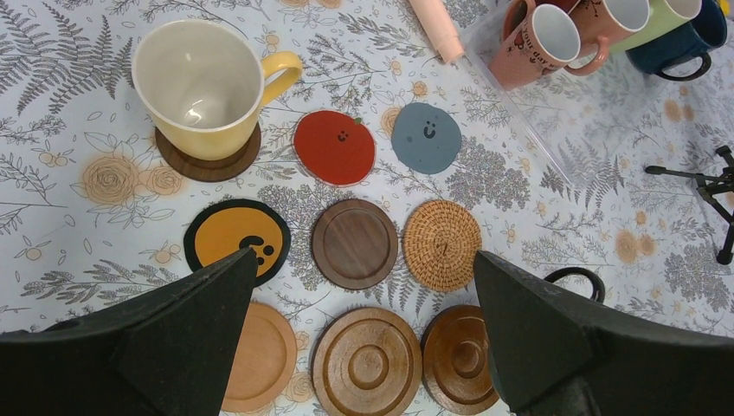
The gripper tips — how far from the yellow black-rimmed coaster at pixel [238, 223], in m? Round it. 0.22 m
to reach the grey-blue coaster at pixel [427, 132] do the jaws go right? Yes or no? Yes
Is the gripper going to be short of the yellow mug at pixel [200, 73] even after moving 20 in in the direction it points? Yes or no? No
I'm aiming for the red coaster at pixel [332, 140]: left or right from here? Left
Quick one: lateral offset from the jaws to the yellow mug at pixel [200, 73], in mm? Left: 136 mm
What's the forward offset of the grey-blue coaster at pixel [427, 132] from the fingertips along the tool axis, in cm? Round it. 26 cm
